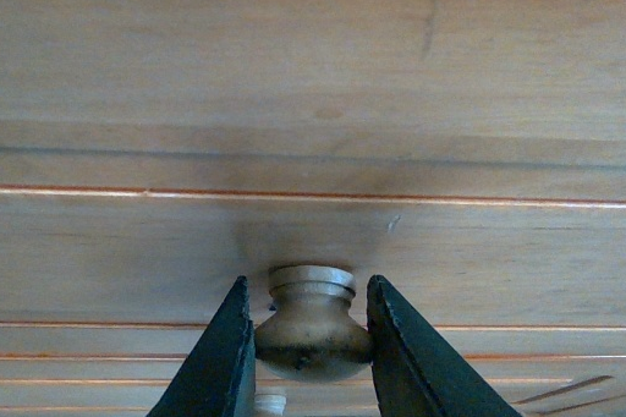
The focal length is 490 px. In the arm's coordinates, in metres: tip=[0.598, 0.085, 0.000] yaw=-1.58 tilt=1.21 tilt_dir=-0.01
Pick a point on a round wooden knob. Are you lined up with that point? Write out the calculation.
Round wooden knob: at (313, 333)
Where the gripper would land if lowered straight down: (297, 290)
Error right in the picture ≈ 0.002 m
Error up in the picture ≈ -0.012 m
Picture right, in the arm's axes = (cos(yaw), sin(yaw)) = (cos(-1.58), sin(-1.58)) = (-0.009, -1.000)
Picture up, in the arm's axes = (-sin(yaw), cos(yaw)) = (1.000, -0.009)
Move = error right × picture right + error up × picture up = 0.002 × (-0.009, -1.000) + (-0.012) × (1.000, -0.009) = (-0.012, -0.002) m
Goal = tip + move = (0.598, 0.085) + (-0.012, -0.002) = (0.586, 0.083) m
Distance to move = √((-0.012)² + (-0.002)²) = 0.012 m
Lined up (within 0.02 m)? 0.012 < 0.02, so yes
